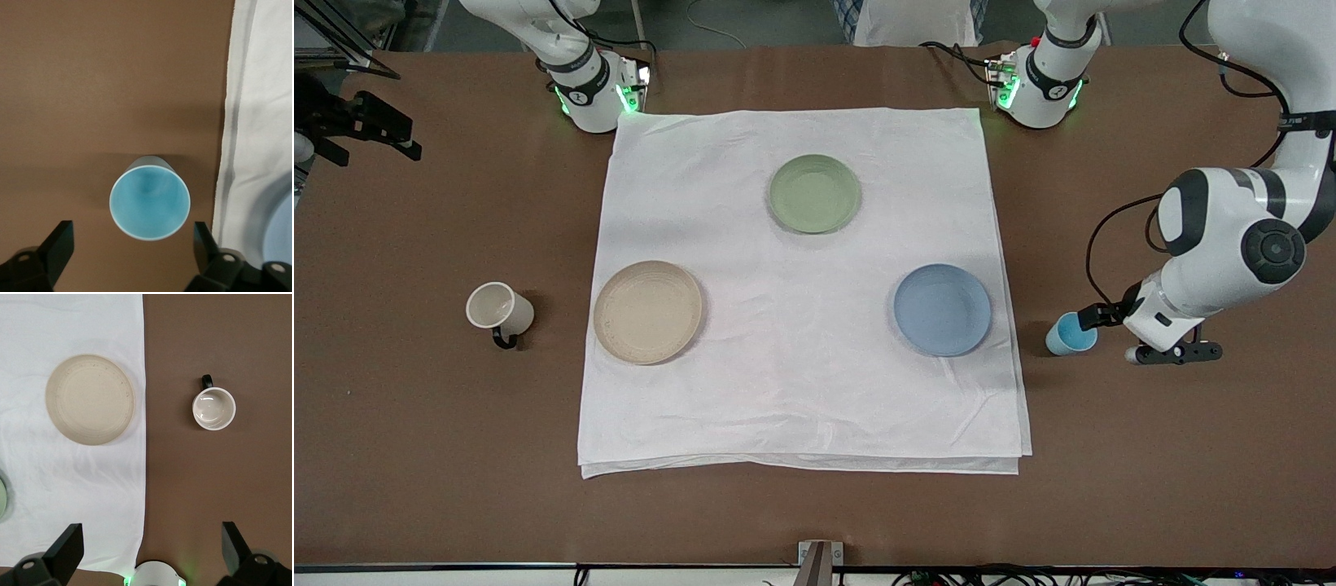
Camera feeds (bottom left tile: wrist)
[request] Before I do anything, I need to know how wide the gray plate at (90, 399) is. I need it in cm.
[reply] Roughly 22.4 cm.
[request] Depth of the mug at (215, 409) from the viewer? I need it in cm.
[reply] Roughly 60.0 cm.
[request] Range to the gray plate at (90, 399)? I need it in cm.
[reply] Roughly 60.0 cm.
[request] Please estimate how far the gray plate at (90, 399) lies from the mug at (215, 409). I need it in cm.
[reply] Roughly 31.8 cm.
